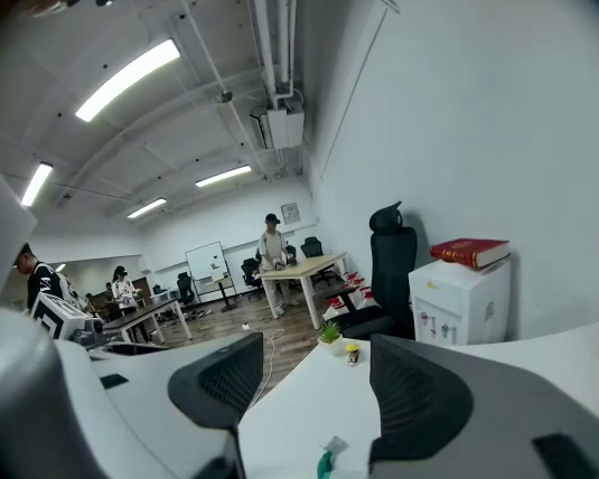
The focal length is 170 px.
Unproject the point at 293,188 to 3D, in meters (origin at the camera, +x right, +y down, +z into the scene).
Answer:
(-0.177, -1.524, 5.009)

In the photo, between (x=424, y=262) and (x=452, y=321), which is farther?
(x=424, y=262)

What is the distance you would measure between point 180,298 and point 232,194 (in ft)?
11.37

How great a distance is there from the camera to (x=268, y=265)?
9.411 feet

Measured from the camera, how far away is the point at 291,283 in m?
3.88

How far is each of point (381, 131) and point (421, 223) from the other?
26.70 inches

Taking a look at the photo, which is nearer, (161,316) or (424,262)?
(424,262)

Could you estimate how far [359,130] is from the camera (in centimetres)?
126.5

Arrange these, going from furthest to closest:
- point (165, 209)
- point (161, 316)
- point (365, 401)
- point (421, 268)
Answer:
point (165, 209) > point (161, 316) > point (421, 268) > point (365, 401)

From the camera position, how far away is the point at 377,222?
1070mm

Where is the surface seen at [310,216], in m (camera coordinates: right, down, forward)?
(0.327, -0.687, 5.029)

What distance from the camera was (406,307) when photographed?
2.511ft

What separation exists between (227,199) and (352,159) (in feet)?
13.91

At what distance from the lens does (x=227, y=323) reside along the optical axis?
290.8 centimetres

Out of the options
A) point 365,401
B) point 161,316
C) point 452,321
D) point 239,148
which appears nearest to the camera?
point 365,401

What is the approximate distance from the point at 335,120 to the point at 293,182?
3.38 m

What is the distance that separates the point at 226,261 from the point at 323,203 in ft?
10.77

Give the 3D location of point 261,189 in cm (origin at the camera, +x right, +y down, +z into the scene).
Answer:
(-113.1, -147.6, 494.1)

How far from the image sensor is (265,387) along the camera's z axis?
114.5 centimetres

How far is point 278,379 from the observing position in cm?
121.3

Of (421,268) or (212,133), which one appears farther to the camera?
(212,133)

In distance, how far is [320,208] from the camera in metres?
3.92

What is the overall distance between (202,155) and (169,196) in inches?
71.91
